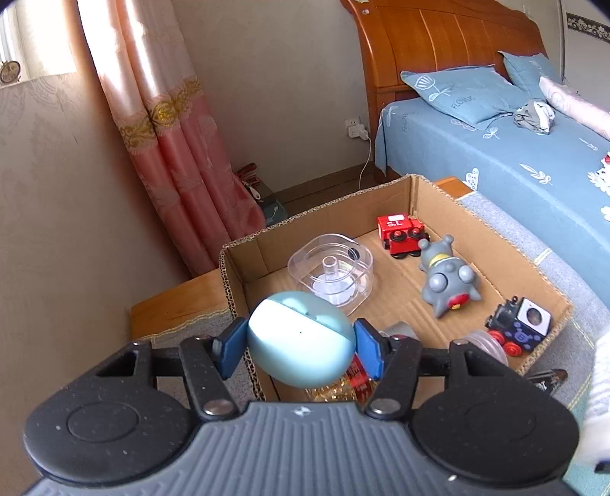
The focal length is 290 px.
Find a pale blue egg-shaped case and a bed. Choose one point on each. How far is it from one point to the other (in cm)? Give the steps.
Pale blue egg-shaped case: at (299, 338), depth ~ 13.2 cm
Bed: at (515, 153), depth ~ 66.3 cm
Gap in the image plane ~ 76.2 cm
Depth gap = 66.3 - 13.2 = 53.1 cm
Distance = sqrt(gap in the image plane**2 + depth gap**2) = sqrt(76.2**2 + 53.1**2) = 92.9 cm
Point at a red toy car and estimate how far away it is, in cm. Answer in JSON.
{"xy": [400, 237], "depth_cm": 29.4}
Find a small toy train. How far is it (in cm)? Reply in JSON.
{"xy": [522, 324], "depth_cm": 17.2}
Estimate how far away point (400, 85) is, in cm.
104.4
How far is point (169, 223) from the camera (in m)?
0.58
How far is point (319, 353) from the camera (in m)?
0.13
